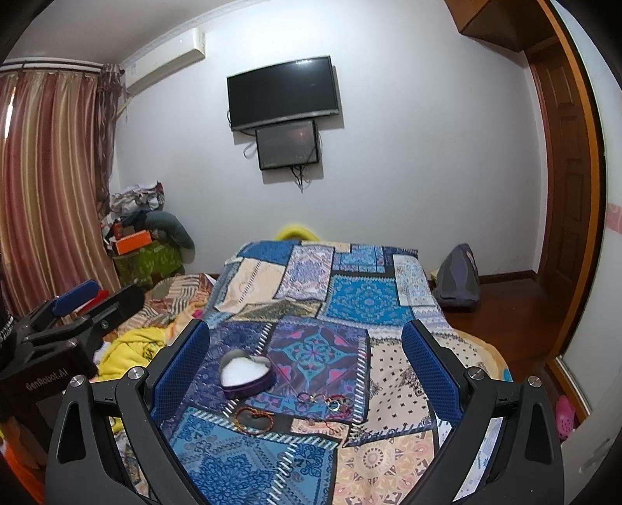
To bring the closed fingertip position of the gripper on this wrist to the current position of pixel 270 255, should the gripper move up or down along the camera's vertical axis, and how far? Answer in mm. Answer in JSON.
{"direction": "up", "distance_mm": 43}

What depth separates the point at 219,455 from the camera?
233 mm

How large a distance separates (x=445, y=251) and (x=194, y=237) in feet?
6.45

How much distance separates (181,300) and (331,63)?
5.455 ft

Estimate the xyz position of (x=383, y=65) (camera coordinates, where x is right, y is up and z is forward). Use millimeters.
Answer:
(536, 1283, 1158)

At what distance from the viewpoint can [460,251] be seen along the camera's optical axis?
1400 millimetres

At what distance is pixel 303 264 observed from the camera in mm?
906

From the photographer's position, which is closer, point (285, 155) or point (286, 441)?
point (286, 441)

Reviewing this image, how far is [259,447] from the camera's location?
253mm

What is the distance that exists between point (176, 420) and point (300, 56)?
1.91 meters

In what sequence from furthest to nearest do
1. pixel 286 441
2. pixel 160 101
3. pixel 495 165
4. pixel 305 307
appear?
pixel 160 101 > pixel 495 165 > pixel 305 307 > pixel 286 441

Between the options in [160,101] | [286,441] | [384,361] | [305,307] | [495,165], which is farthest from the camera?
[160,101]

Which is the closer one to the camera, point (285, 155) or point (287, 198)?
point (285, 155)

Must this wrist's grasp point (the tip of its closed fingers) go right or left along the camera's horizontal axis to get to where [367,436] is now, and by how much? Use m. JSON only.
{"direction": "right", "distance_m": 0.084}

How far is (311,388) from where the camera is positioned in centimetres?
36.9

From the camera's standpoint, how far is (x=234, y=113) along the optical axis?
1.38 metres

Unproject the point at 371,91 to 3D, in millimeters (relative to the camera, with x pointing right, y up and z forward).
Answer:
(447, 1082, 1250)

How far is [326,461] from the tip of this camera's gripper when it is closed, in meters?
0.26

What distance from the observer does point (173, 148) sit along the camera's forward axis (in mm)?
1602

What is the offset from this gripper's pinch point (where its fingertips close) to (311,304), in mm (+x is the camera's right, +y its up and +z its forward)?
(23, -99, 549)

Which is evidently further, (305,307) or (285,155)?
(285,155)

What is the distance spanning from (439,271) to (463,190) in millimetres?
612

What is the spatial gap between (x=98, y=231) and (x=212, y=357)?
1847mm

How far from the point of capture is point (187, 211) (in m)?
1.77

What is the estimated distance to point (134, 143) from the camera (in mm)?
1632

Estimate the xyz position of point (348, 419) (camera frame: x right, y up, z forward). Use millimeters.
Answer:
(70, -249, 302)

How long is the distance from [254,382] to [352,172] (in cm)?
141.2
